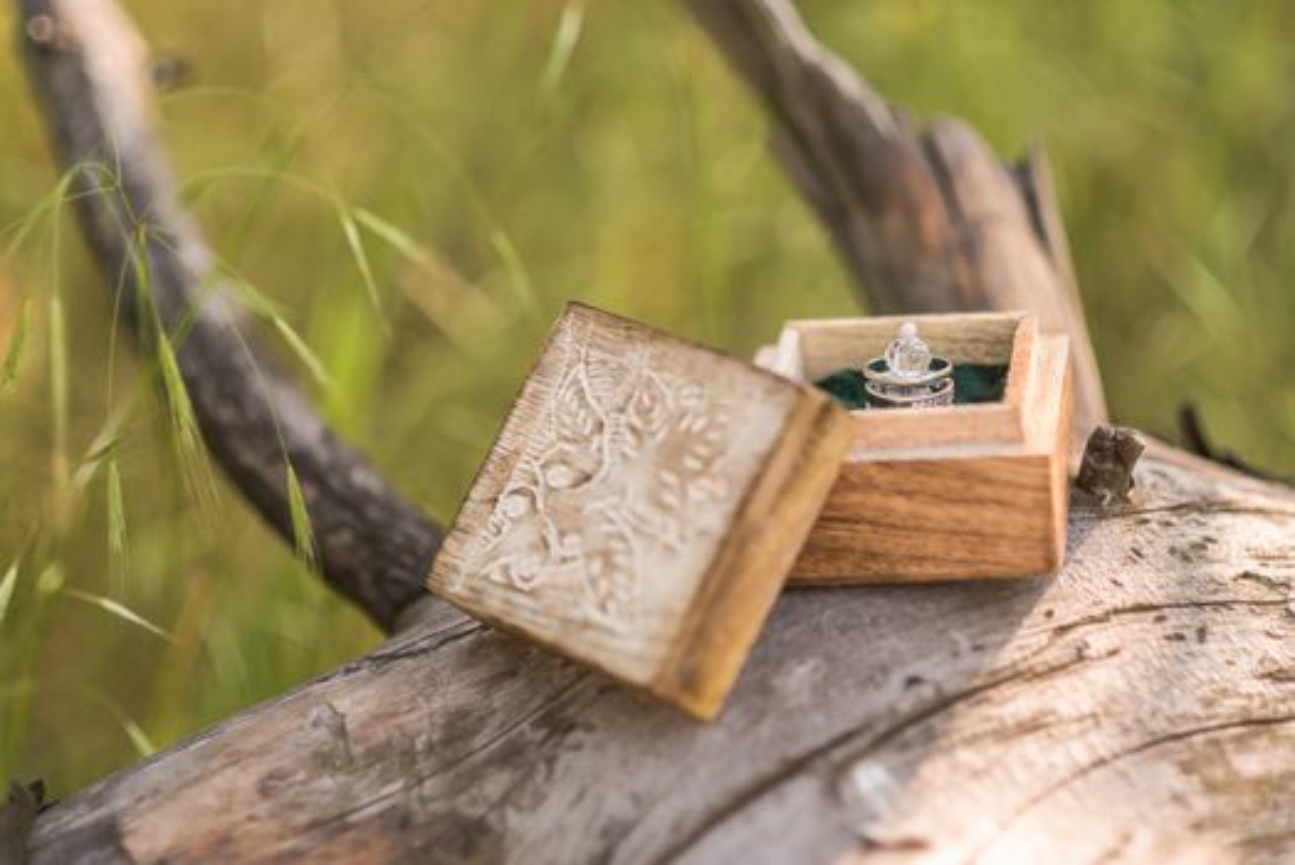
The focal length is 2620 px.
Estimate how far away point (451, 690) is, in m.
0.546
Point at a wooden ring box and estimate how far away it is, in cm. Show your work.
Position in the image: (745, 488)
Edge pixels: (443, 547), (1066, 428)
Span in pixels = √((1066 - 443)² + (547 - 428)²) = 634 px
Real span ≈ 12.7 cm
Distance = focal length × real span / span in pixels = 2620 × 12.7 / 634 = 52.5 cm
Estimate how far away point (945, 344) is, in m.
0.600
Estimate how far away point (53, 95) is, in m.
0.695
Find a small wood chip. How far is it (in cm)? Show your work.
Position in the image: (1110, 463)
Edge pixels: (1098, 500), (1123, 428)
Span in pixels = √((1123 - 1098)² + (500 - 428)²) = 76 px
Real span ≈ 1.7 cm
Distance = focal length × real span / span in pixels = 2620 × 1.7 / 76 = 58.6 cm
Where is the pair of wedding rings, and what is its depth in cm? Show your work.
Position in the image: (908, 374)
Edge pixels: (863, 369), (952, 379)
Span in pixels = √((952 - 863)² + (379 - 369)²) = 90 px
Real span ≈ 1.9 cm
Distance = focal length × real span / span in pixels = 2620 × 1.9 / 90 = 55.3 cm
